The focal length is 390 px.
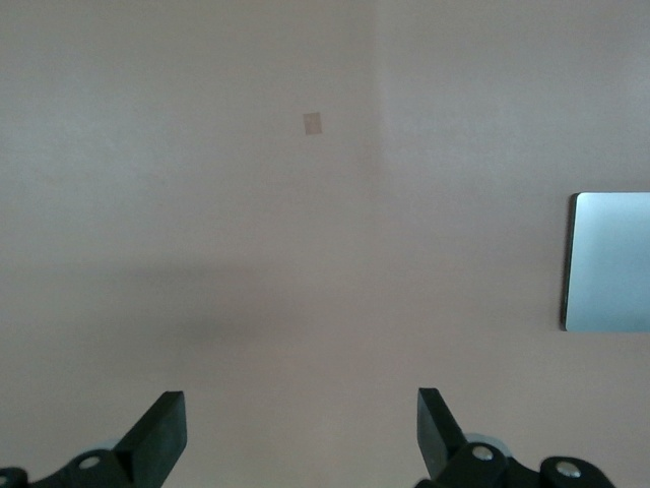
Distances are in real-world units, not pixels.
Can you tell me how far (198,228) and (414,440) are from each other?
472 millimetres

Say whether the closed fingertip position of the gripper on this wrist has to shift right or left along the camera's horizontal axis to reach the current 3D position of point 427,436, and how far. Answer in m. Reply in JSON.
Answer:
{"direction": "right", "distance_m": 0.045}

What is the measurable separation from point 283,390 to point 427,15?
583mm

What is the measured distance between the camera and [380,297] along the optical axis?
591 mm

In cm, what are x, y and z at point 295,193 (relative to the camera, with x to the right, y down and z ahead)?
(-4.8, -7.9, 56.9)

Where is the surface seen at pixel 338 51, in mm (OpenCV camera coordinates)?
(15, -272, 541)

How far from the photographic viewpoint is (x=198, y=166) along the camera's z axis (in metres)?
0.56

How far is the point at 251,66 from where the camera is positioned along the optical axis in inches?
21.43

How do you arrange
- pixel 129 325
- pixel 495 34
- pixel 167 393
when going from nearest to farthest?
pixel 167 393, pixel 495 34, pixel 129 325

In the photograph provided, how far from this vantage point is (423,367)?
1.991 ft

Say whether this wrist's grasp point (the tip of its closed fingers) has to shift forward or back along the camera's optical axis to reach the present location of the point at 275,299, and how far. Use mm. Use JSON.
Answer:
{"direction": "forward", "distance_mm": 428}

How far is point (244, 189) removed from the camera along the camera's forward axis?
0.57 m

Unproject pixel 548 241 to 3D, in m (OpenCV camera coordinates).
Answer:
(0.327, -0.010, 0.579)

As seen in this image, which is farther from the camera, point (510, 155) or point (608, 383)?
point (608, 383)

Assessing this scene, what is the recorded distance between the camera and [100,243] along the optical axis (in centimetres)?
58.1

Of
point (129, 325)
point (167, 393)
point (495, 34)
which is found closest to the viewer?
point (167, 393)

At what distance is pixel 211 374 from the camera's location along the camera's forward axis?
0.61 meters

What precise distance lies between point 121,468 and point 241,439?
582mm

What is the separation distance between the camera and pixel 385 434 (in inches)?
24.53

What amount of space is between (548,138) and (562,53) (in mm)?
115

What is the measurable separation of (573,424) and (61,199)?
2.813ft

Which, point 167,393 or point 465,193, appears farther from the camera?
point 465,193

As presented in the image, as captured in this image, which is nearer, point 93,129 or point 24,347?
point 93,129

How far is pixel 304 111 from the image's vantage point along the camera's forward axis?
1.814ft

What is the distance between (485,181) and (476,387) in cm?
31.7

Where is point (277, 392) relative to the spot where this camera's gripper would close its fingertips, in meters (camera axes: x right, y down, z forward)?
(-0.068, 0.163, 0.449)

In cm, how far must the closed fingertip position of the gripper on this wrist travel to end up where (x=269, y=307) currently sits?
43.7
